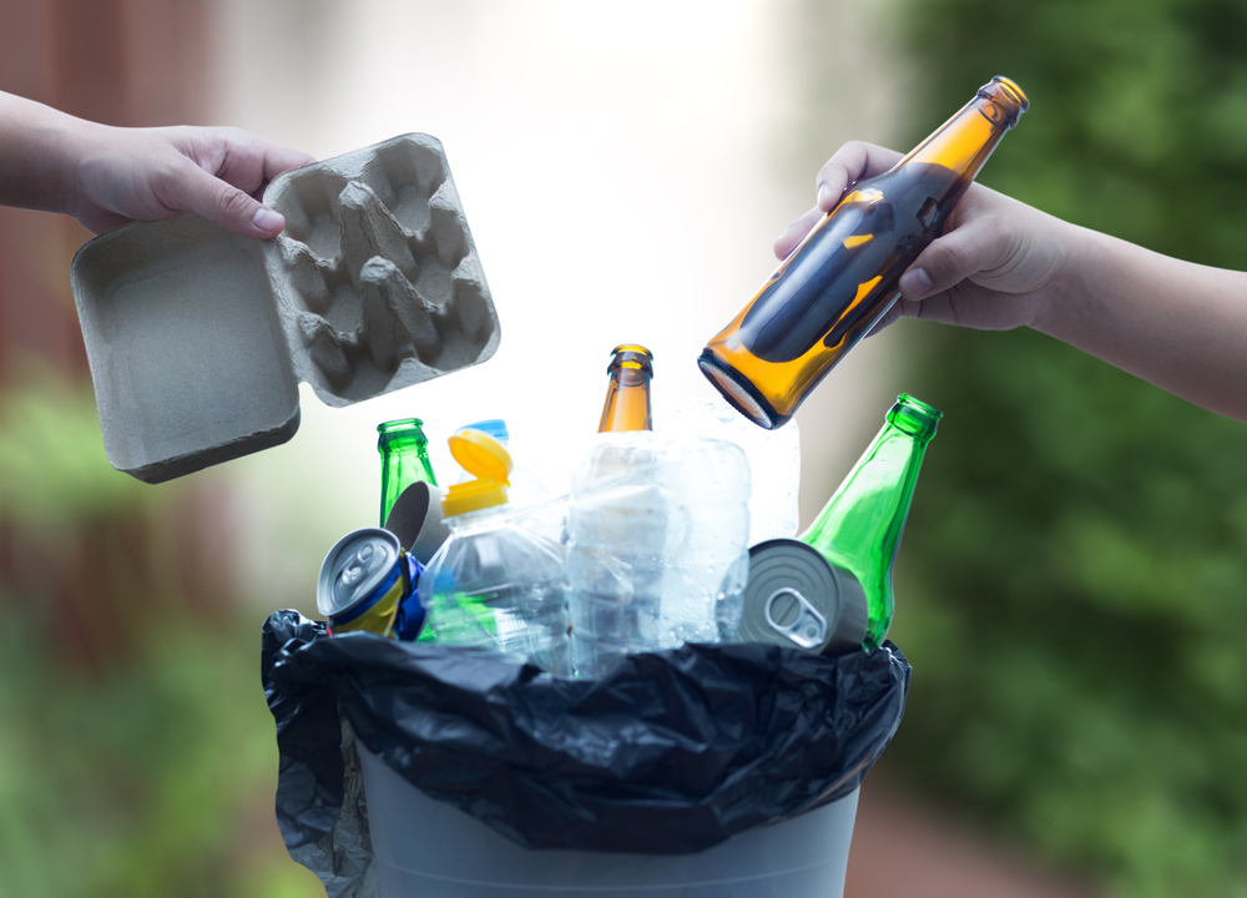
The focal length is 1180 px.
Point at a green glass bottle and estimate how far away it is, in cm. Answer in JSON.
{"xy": [876, 509], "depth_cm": 68.8}
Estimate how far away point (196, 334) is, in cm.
74.0
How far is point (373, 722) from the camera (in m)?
0.580
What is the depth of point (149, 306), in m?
0.737
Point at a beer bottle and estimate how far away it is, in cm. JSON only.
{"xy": [853, 265], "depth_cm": 63.5}
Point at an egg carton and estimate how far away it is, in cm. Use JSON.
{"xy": [281, 309], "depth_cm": 68.7}
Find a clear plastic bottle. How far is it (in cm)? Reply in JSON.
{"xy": [655, 546], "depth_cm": 61.1}
